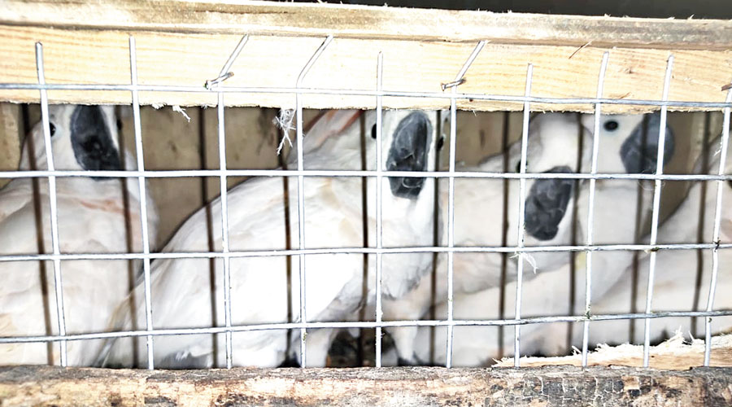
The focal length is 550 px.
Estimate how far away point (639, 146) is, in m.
0.541
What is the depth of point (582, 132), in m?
0.534
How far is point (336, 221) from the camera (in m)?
0.457
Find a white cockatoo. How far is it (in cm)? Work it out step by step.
Location: (271, 233)
Edges: (112, 365), (434, 157)
Size in pixels = √((434 - 112)² + (365 - 157)²) = 383 px
Real size ≈ 31.0 cm
Distance from the camera = focal length × real size / size in pixels = 550 × 31.0 / 383 = 44.5 cm
